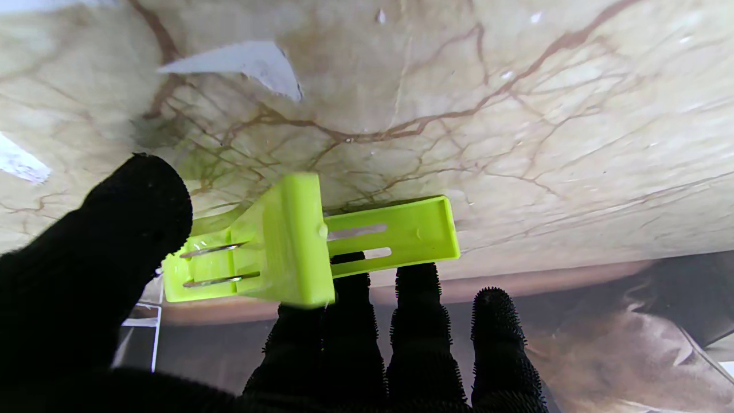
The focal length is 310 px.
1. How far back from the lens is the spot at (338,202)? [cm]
13.6
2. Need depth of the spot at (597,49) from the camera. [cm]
6.5
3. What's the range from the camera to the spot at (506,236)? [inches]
8.6
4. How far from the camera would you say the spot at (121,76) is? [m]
0.063
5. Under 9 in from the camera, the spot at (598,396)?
No.
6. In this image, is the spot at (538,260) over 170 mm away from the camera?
Yes.
